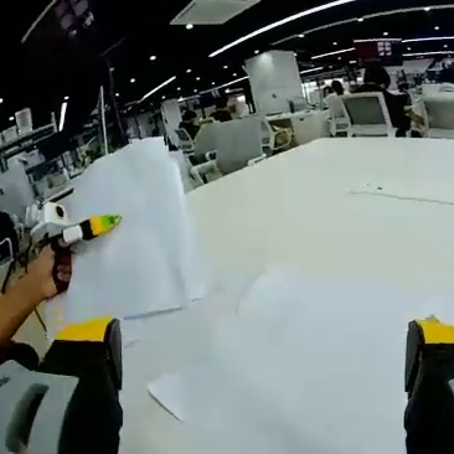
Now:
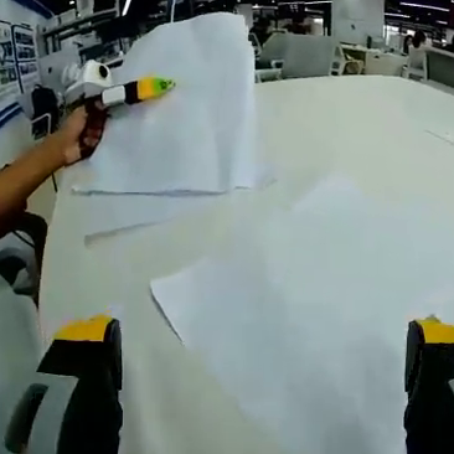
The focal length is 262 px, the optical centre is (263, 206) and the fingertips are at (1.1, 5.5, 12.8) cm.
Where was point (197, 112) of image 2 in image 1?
[145, 239]
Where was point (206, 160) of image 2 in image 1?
[162, 281]
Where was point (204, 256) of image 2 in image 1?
[181, 363]
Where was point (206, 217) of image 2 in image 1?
[174, 330]
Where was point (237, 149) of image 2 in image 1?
[185, 268]
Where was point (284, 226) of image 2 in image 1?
[240, 324]
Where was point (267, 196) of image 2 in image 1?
[219, 302]
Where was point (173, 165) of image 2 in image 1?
[135, 290]
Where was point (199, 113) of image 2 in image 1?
[147, 240]
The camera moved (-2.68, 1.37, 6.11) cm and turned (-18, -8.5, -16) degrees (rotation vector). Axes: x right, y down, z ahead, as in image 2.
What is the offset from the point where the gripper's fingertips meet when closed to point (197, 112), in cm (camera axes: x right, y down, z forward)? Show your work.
Match in image 1: (145, 239)
Lens distortion: too large to triangulate
Depth by eye ≈ 27.5 cm
Right of the camera ≈ -7.4 cm
Down from the camera ≈ -10.7 cm
Offset = (right, down, depth) - fingertips = (-7.4, -10.7, 27.5) - (1.1, 5.5, 12.8) = (-8.5, -16.2, 14.7) cm
Between the fingers? no
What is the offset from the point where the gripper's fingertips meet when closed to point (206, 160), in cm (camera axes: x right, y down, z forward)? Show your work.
Match in image 1: (162, 281)
Lens distortion: too large to triangulate
Depth by eye ≈ 26.3 cm
Right of the camera ≈ -5.9 cm
Down from the camera ≈ -4.8 cm
Offset = (right, down, depth) - fingertips = (-5.9, -4.8, 26.3) - (1.1, 5.5, 12.8) = (-7.0, -10.3, 13.5) cm
Between the fingers? no
